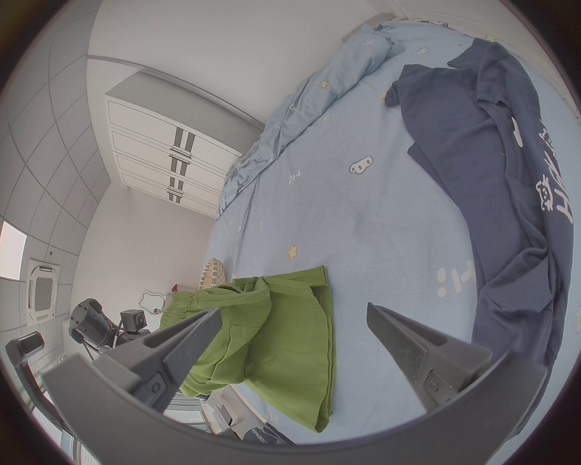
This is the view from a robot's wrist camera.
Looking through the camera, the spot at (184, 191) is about 1.888 m away.
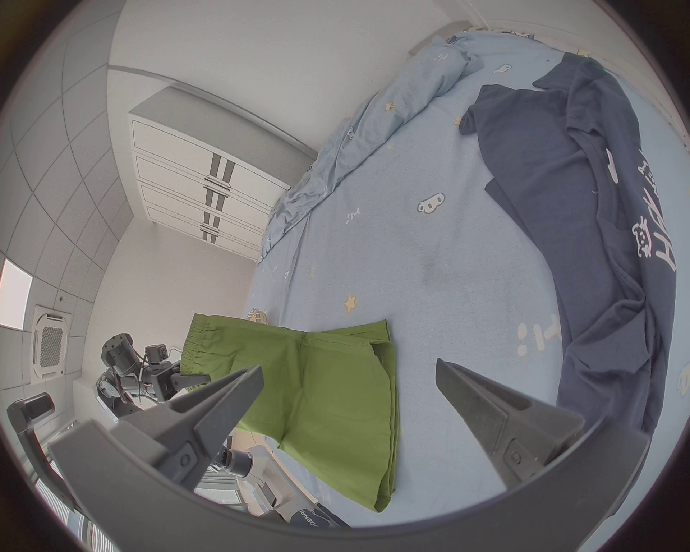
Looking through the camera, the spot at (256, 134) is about 1.239 m away.
